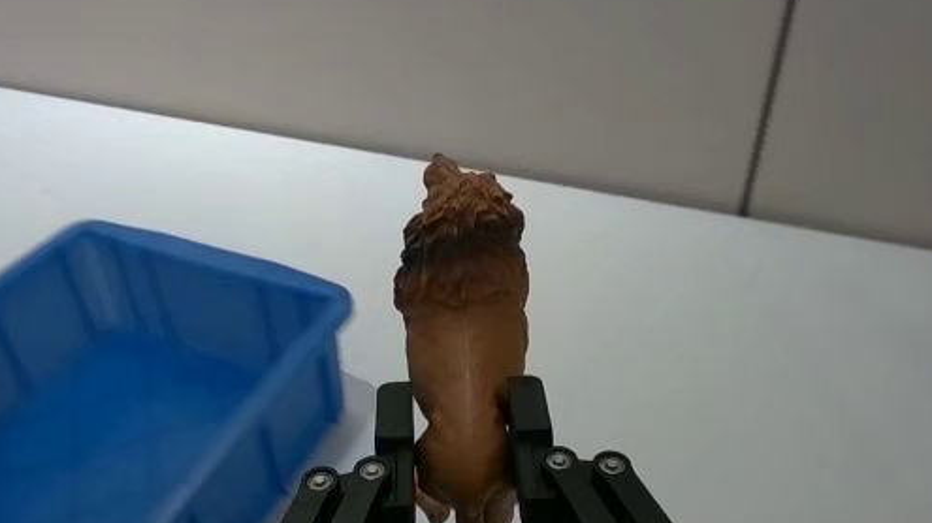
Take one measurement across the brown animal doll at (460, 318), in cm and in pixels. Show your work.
Real span ≈ 7.6 cm
Opposite edges: (454, 510), (465, 172)
Span in the image = √((465 − 454)² + (510 − 172)²) = 338 px
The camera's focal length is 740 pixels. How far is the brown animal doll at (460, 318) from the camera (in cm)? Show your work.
Depth = focal length × real span ÷ span in the image = 740 × 7.6 ÷ 338 = 16.6 cm
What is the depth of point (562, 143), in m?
0.55
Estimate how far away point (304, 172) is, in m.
0.59
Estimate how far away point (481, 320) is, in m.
0.17
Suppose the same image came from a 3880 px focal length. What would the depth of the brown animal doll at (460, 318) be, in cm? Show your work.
Depth = focal length × real span ÷ span in the image = 3880 × 7.6 ÷ 338 = 87.2 cm
